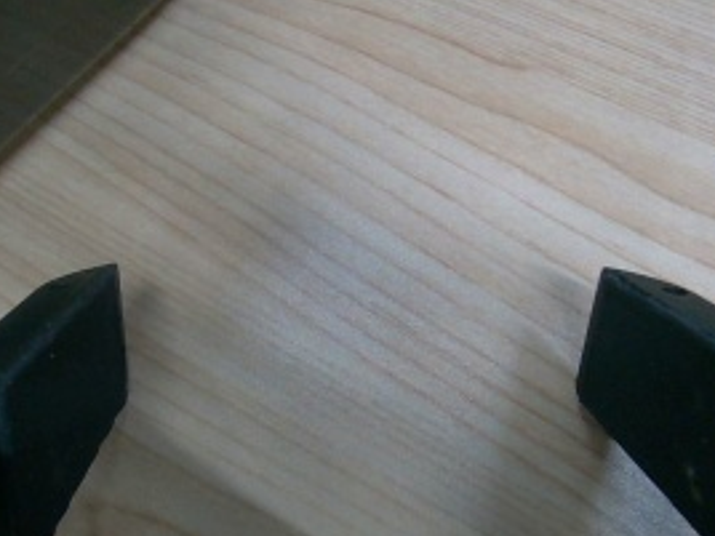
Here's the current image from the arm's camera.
Please determine whether the spot at pixel 614,246 is closer to the camera than the spot at pixel 28,329.
Answer: No
What's the z-distance of the spot at pixel 76,164 from the camera? Answer in a sentence.
Answer: From the viewpoint of this photo, the spot at pixel 76,164 is 118 millimeters away.
what is distance between the spot at pixel 292,52 and the spot at pixel 614,246
Answer in a sentence.
Answer: The direct distance between the spot at pixel 292,52 and the spot at pixel 614,246 works out to 84 millimeters.
